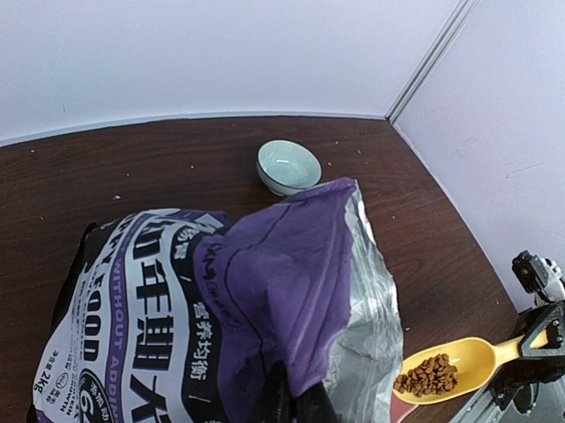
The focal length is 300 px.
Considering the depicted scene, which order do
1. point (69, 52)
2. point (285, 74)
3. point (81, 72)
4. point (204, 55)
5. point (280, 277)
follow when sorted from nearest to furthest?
point (280, 277) < point (69, 52) < point (81, 72) < point (204, 55) < point (285, 74)

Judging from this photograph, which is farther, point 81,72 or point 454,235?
point 454,235

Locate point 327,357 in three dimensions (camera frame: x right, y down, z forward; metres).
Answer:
(0.010, 0.037, 0.074)

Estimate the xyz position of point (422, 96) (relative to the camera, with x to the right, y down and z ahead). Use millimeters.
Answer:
(397, -372, 780)

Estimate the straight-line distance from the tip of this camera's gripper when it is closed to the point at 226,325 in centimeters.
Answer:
3.1

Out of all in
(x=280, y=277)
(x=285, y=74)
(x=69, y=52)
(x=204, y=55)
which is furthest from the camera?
(x=285, y=74)

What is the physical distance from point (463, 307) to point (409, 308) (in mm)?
155

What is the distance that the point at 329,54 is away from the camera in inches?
23.52

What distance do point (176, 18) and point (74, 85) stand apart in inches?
8.50

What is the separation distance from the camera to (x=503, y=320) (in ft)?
1.743

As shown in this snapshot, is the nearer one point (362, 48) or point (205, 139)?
point (205, 139)

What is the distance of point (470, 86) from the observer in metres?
0.642

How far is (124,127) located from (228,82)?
228 mm

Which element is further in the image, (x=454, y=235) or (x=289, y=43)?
(x=454, y=235)

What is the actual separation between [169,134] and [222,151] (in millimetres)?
107

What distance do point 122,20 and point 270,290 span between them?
509mm

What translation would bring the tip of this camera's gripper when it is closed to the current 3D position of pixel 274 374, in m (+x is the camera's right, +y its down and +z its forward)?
(-0.006, -0.007, -0.013)

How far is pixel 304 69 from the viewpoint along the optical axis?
60.8 cm

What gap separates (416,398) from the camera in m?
0.238

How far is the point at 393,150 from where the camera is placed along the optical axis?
744 mm

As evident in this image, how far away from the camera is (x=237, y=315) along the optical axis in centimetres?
10.3

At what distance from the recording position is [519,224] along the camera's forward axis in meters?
0.598

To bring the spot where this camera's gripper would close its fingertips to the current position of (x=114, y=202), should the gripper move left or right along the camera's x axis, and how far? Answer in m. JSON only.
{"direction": "left", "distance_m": 0.267}

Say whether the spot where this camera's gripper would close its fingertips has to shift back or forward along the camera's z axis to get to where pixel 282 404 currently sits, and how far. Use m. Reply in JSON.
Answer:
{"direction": "back", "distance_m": 0.025}

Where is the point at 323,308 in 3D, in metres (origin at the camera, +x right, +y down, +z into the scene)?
(0.010, 0.026, 0.083)

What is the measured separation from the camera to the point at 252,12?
0.448m

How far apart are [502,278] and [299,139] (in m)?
0.645
